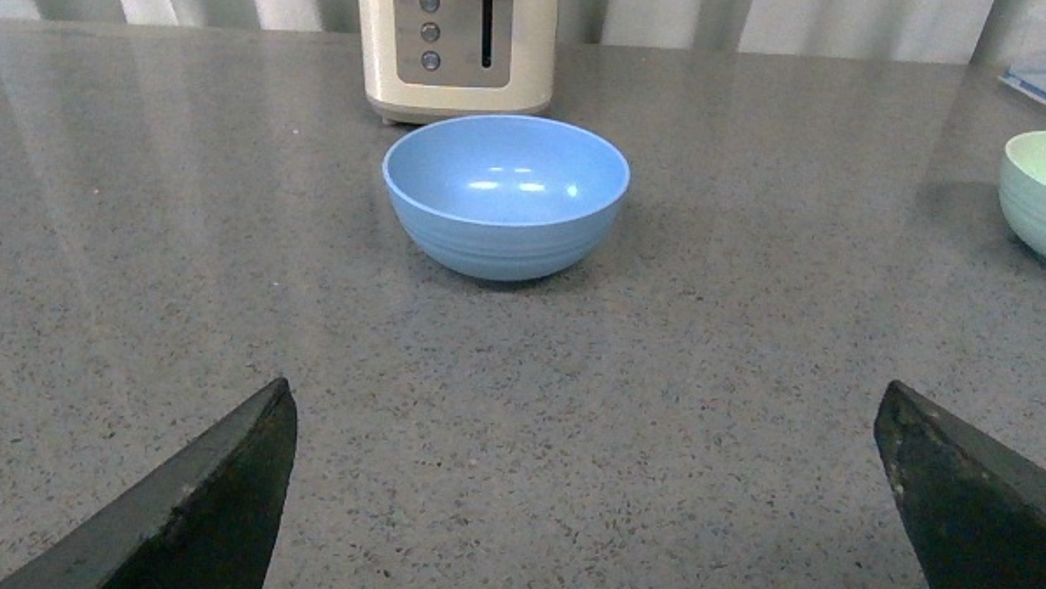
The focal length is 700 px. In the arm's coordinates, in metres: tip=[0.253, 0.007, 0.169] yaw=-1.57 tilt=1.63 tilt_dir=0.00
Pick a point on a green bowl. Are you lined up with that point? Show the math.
Green bowl: pixel (1043, 194)
Spot straight below the gripper: below the picture
Gap right in the picture ≈ 0.293 m
Gap up in the picture ≈ 0.279 m
Picture right, in the arm's axes = (cos(yaw), sin(yaw)) = (cos(-1.57), sin(-1.57)) = (0.001, -1.000)
Picture up, in the arm's axes = (-sin(yaw), cos(yaw)) = (1.000, 0.001)
Move = gap right * picture right + gap up * picture up = 0.293 * (0.001, -1.000) + 0.279 * (1.000, 0.001) = (0.279, -0.293) m
Goal = tip + move = (0.253, 0.007) + (0.279, -0.293) = (0.532, -0.286) m
Distance to move = sqrt(0.279^2 + (-0.293)^2) = 0.405 m
Lined up (within 0.02 m)? 0.405 >= 0.02, so no
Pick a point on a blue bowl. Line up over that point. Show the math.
Blue bowl: pixel (507, 194)
Spot straight below the gripper: below the picture
Gap right in the picture ≈ -0.008 m
Gap up in the picture ≈ 0.333 m
Picture right, in the arm's axes = (cos(yaw), sin(yaw)) = (cos(-1.57), sin(-1.57)) = (0.001, -1.000)
Picture up, in the arm's axes = (-sin(yaw), cos(yaw)) = (1.000, 0.001)
Move = gap right * picture right + gap up * picture up = -0.008 * (0.001, -1.000) + 0.333 * (1.000, 0.001) = (0.333, 0.008) m
Goal = tip + move = (0.253, 0.007) + (0.333, 0.008) = (0.586, 0.015) m
Distance to move = sqrt(0.333^2 + 0.008^2) = 0.333 m
Lined up before the move (within 0.02 m)? 0.333 >= 0.02, so no
